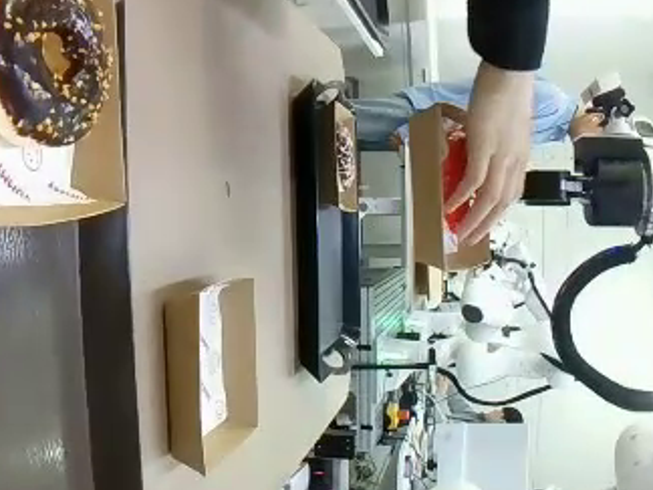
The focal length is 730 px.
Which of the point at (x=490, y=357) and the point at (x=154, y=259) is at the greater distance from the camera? point at (x=490, y=357)
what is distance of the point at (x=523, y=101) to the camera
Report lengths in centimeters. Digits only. 58.0
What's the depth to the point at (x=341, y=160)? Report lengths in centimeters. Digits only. 95.2
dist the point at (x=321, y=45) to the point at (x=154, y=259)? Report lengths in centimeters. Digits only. 61.9
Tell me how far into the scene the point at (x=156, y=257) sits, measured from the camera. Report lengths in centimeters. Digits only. 52.3
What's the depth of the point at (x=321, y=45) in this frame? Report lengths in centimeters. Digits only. 104.6
